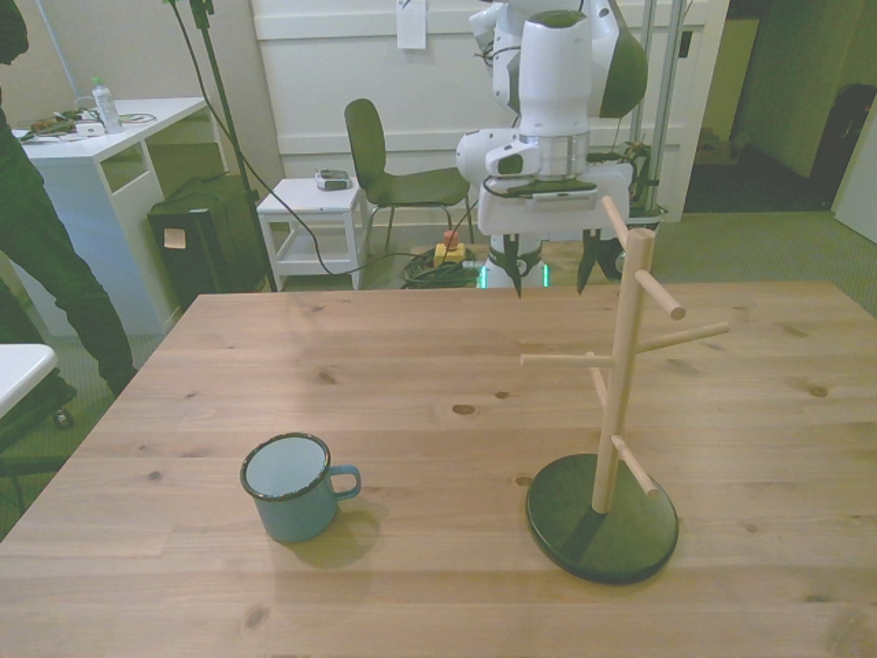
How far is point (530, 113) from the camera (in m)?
0.635
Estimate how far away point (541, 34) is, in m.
0.588
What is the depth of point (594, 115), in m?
0.714
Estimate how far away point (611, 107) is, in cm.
69.3
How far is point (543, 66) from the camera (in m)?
0.597
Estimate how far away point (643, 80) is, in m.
0.676
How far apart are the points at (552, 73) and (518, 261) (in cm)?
24.0
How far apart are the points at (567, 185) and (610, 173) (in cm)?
5.7
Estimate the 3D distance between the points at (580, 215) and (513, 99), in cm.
17.3
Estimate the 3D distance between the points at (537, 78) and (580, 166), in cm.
11.5
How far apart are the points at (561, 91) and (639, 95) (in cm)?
15.2
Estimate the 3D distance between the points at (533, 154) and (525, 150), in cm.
1.3
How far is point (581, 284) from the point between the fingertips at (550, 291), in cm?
4.5
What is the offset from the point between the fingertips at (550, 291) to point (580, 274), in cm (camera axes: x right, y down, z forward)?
3.7, -2.1, -2.5
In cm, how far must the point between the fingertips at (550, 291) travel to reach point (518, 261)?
7.2
